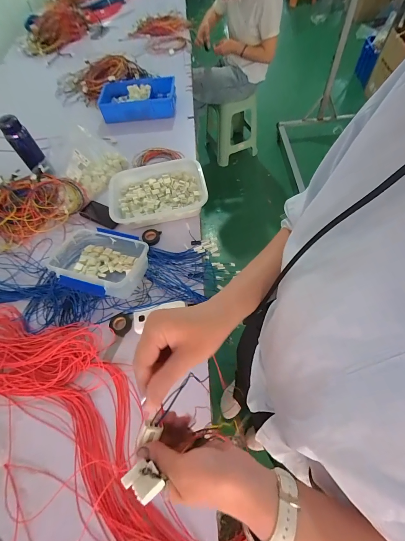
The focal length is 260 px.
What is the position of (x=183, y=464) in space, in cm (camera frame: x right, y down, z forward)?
(-1.8, 17.8, 22.8)

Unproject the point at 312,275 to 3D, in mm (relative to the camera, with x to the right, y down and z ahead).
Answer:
(104, 5, 243)

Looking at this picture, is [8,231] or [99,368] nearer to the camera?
[99,368]

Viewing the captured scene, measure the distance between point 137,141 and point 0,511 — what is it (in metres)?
1.265

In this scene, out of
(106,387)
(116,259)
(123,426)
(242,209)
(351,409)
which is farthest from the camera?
(242,209)

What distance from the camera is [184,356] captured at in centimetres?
24.7

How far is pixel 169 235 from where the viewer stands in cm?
85.3

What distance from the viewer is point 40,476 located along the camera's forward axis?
21.88 inches

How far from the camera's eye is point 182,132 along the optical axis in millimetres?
1208

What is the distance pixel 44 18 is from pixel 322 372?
2.218 metres

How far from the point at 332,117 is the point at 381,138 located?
87.26 inches

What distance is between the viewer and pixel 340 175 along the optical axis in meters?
0.236

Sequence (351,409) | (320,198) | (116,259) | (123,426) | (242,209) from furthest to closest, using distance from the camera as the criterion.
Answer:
(242,209) > (116,259) > (123,426) > (320,198) > (351,409)

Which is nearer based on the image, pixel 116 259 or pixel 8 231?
pixel 116 259

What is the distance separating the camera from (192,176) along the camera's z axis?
2.974 feet

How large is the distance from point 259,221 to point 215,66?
0.985 metres

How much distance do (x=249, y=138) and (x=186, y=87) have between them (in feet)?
2.897

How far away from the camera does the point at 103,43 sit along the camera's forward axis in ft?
5.434

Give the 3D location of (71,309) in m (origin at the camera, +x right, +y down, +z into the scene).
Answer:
(-0.377, 0.112, 0.727)

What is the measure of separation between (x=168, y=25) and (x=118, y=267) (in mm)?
1693

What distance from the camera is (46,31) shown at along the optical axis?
150.2 cm

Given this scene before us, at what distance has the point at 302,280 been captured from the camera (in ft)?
0.826
